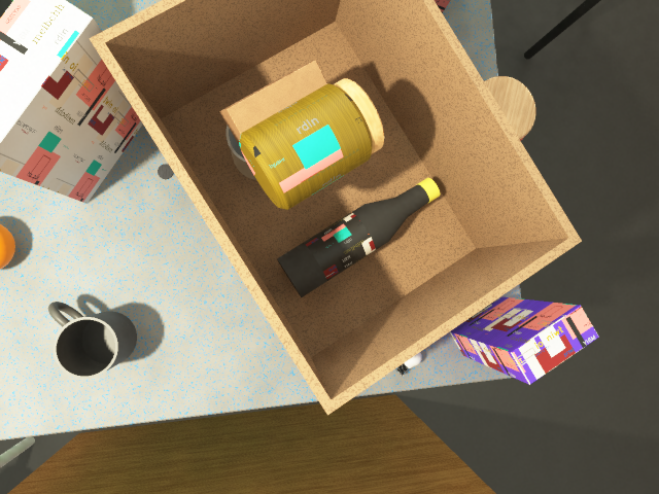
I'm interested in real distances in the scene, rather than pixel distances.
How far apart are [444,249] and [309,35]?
14.05 inches

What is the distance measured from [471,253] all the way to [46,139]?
529mm

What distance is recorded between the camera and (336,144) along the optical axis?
17.51 inches

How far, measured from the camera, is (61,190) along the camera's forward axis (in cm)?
54.8

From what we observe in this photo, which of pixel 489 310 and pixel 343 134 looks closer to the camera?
pixel 343 134

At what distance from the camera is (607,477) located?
1.631 meters

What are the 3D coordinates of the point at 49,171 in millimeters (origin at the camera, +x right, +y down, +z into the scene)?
(-292, -79, 502)

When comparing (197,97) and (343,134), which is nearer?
(343,134)

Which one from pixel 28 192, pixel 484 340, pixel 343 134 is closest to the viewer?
pixel 343 134

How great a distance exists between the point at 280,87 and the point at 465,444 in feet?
4.724

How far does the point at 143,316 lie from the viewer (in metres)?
0.631

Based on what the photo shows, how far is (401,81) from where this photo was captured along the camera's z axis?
0.605 metres

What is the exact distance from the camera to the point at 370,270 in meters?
0.668

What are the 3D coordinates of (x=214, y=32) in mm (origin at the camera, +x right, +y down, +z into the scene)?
(-125, -233, 521)

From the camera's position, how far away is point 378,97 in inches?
26.87

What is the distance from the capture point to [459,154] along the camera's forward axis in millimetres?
576

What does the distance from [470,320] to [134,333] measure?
45.3 cm
